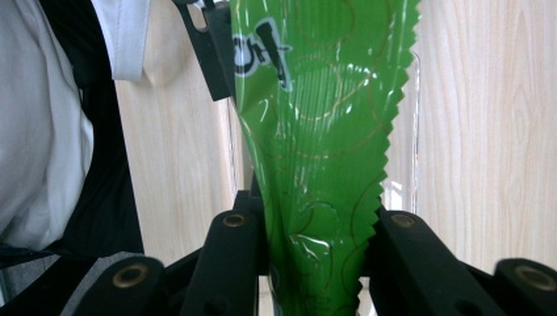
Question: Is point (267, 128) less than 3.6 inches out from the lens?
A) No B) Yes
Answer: B)

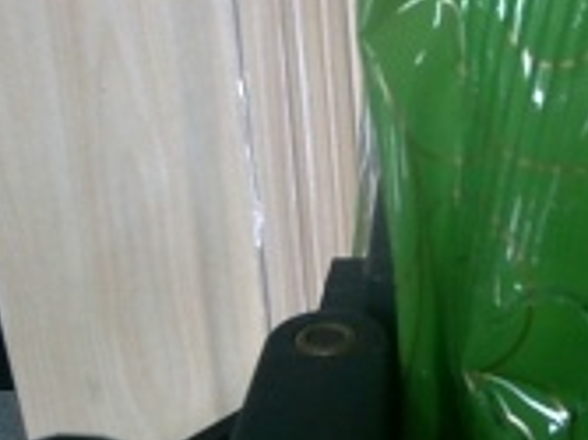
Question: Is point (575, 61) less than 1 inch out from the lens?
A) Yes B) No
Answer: B)

